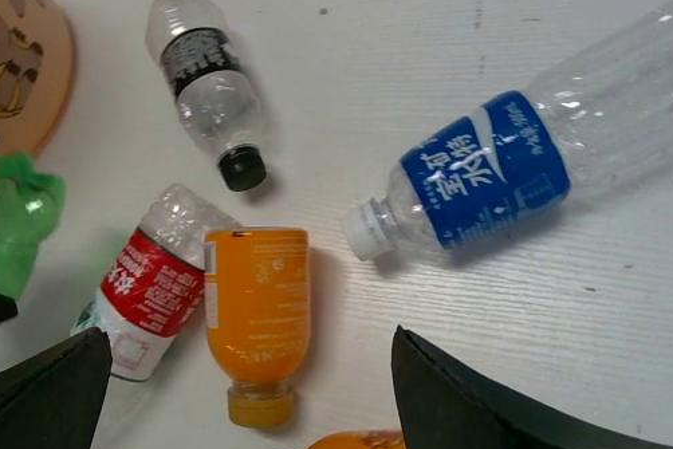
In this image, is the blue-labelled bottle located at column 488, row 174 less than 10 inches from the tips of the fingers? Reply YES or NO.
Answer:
YES
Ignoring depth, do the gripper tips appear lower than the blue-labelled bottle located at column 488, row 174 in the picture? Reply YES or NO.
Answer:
YES
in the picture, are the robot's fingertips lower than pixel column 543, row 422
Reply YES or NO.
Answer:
NO
